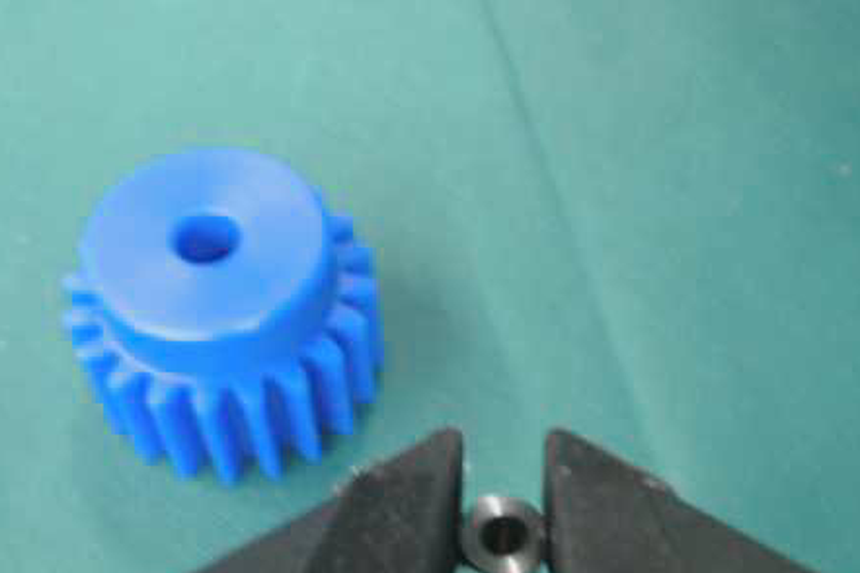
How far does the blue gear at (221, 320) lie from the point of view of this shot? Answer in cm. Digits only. 24.3
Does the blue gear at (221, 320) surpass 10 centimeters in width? No
